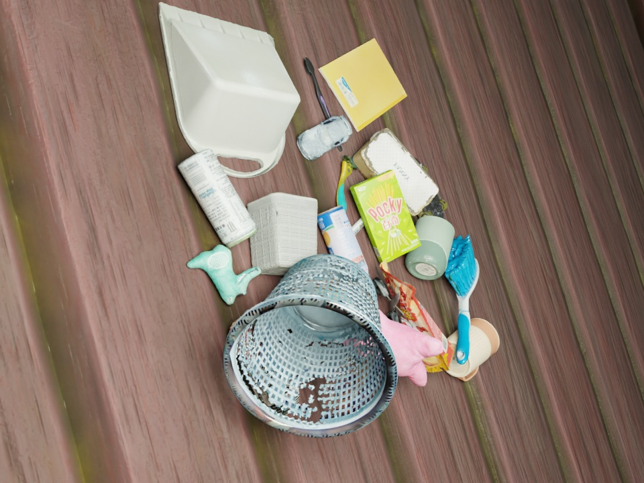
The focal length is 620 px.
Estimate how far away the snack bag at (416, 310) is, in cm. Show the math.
Edges: (386, 262), (443, 371)
Actual size ≈ 22.2 cm
Apparent size = √((443 - 386)² + (371 - 262)²) = 123 px
Distance = focal length × actual size / apparent size = 620 × 22.2 / 123 = 111.9 cm
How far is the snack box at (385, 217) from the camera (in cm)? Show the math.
Edges: (371, 177), (402, 255)
Actual size ≈ 15.7 cm
Apparent size = √((402 - 371)² + (255 - 177)²) = 84 px
Distance = focal length × actual size / apparent size = 620 × 15.7 / 84 = 115.9 cm
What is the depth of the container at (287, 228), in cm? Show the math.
Edges: (280, 192), (280, 275)
Actual size ≈ 13.3 cm
Apparent size = 275 - 192 = 83 px
Distance = focal length × actual size / apparent size = 620 × 13.3 / 83 = 99.3 cm
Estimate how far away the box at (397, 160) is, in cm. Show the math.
Edges: (367, 141), (425, 207)
Actual size ≈ 17.0 cm
Apparent size = √((425 - 367)² + (207 - 141)²) = 88 px
Distance = focal length × actual size / apparent size = 620 × 17.0 / 88 = 119.8 cm
